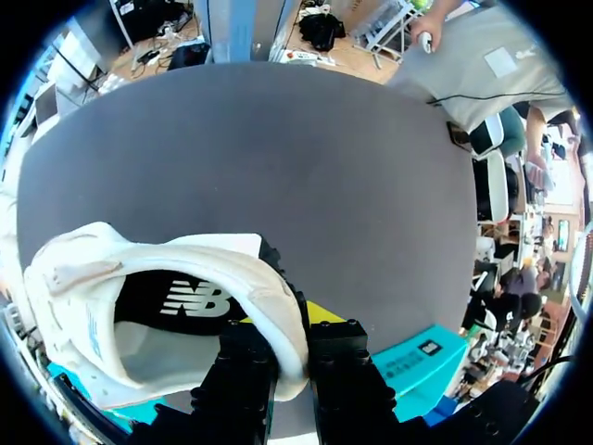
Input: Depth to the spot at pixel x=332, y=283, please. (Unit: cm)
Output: Estimated at 32.9 cm.
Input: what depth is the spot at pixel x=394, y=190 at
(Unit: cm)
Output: Approximately 35.5 cm.
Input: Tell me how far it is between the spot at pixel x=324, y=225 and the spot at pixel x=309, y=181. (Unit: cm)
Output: Estimated: 7.7 cm.
